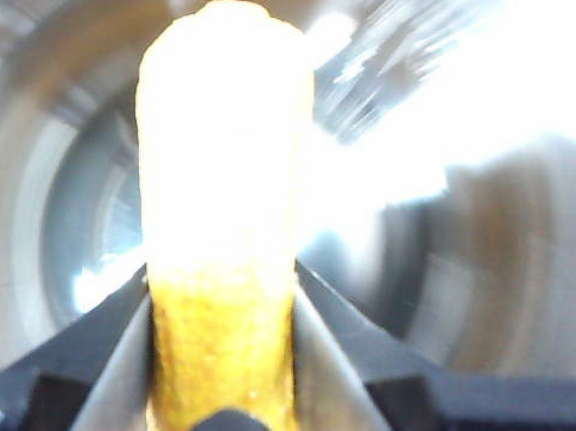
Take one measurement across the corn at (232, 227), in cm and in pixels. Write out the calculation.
True span: about 3.1 cm
Edges: (143, 227), (292, 227)
Span in the image = 292 - 143 = 149 px
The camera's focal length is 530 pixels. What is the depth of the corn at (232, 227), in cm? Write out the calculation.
Distance = focal length * true span / span in the image = 530 * 3.1 / 149 = 11.0 cm
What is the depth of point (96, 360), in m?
0.086
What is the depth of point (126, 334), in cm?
9.6
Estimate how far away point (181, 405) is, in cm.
11.0
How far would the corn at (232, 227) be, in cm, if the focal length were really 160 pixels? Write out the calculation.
Distance = focal length * true span / span in the image = 160 * 3.1 / 149 = 3.3 cm
